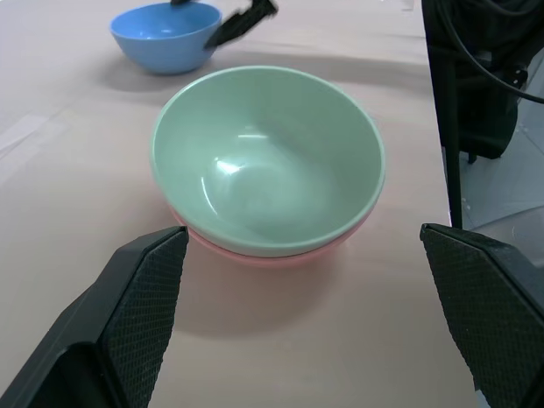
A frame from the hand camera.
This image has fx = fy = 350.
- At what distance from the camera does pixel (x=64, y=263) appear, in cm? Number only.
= 23.3
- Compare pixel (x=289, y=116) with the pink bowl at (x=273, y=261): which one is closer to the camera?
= pink bowl at (x=273, y=261)
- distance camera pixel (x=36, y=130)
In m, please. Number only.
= 0.348
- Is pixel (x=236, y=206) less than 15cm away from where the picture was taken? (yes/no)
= no
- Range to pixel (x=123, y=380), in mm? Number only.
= 62
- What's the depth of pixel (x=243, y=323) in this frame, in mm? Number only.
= 200
